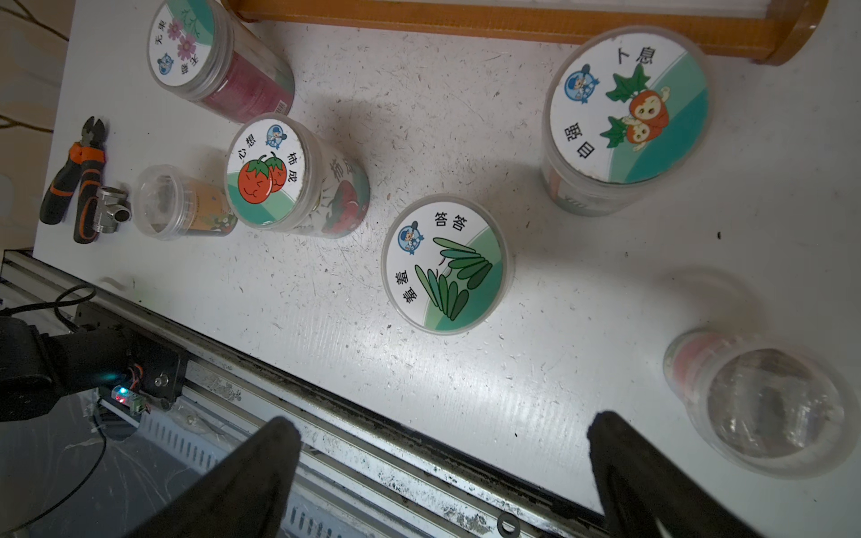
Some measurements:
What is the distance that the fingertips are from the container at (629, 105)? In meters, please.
about 0.177 metres

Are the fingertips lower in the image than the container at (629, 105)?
yes

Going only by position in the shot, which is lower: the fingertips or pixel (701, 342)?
the fingertips

